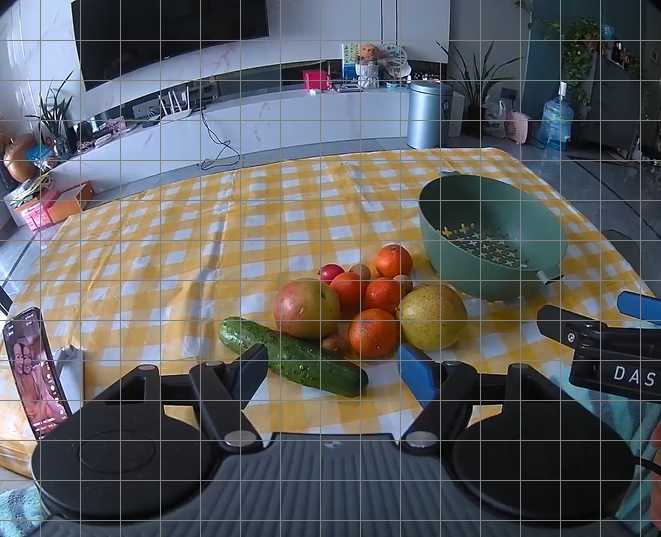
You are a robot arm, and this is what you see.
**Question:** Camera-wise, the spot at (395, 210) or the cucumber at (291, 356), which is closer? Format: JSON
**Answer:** {"result": "cucumber at (291, 356)"}

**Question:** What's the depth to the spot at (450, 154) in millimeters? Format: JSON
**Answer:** {"result_mm": 636}

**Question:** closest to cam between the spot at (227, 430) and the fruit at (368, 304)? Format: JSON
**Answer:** {"result": "spot at (227, 430)"}

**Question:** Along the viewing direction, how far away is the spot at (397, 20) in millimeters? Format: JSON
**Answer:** {"result_mm": 1423}

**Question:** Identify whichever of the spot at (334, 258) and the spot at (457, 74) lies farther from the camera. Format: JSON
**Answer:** {"result": "spot at (457, 74)"}

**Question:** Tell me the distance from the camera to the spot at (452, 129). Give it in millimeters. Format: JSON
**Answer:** {"result_mm": 1768}

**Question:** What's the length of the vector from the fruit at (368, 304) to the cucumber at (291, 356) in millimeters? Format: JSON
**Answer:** {"result_mm": 95}

